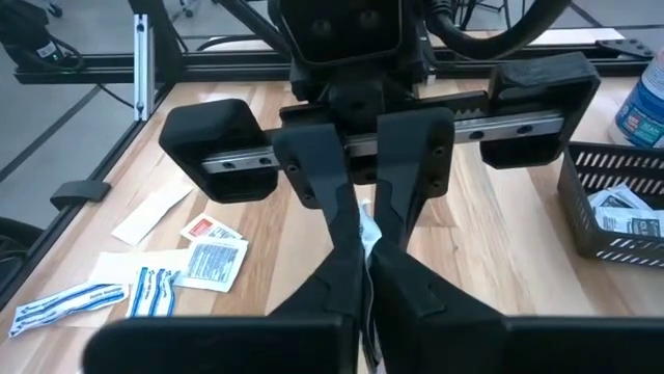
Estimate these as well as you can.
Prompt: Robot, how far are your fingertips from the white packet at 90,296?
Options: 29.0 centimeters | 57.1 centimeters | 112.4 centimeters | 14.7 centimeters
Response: 29.0 centimeters

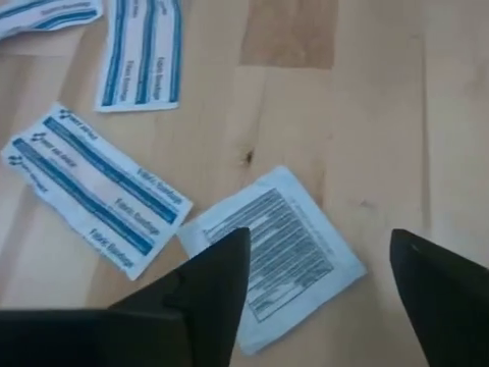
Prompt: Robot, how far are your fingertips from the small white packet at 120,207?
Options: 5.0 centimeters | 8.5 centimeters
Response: 8.5 centimeters

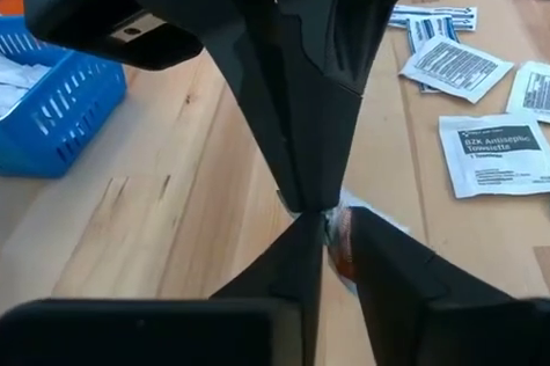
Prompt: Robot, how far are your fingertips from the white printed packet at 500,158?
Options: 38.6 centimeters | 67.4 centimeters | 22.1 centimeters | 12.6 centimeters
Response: 12.6 centimeters

